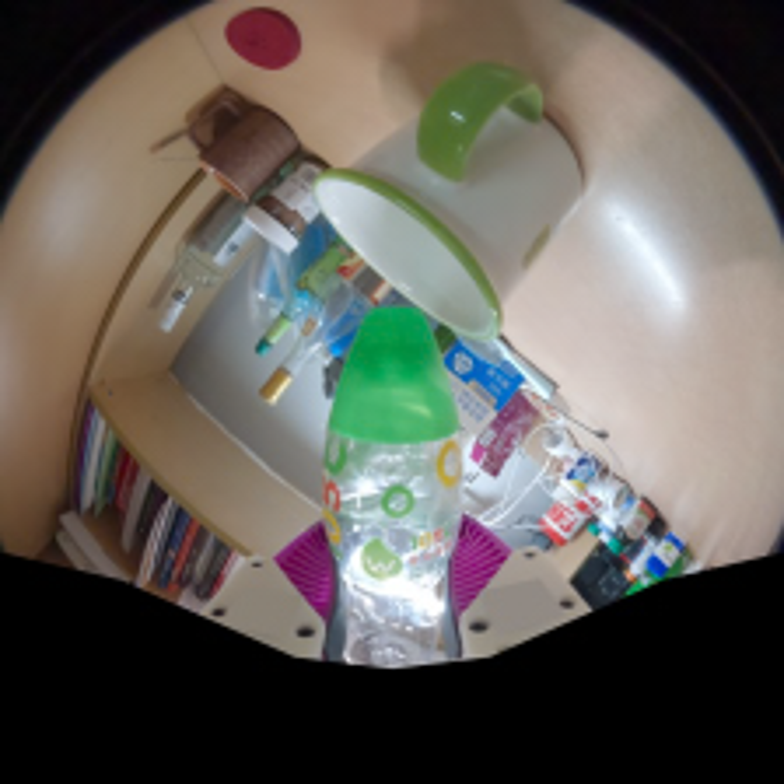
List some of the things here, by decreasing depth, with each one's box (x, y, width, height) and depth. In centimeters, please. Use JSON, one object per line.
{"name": "white cable", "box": [483, 424, 67, 98], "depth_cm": 74.3}
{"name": "book", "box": [196, 539, 35, 59], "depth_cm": 38.2}
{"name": "book", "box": [178, 528, 32, 60], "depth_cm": 37.1}
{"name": "book", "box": [168, 518, 32, 74], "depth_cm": 35.0}
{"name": "book", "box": [158, 511, 31, 77], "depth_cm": 34.1}
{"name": "clear glass bottle", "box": [158, 196, 101, 136], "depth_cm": 33.8}
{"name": "book", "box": [136, 483, 32, 67], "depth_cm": 32.8}

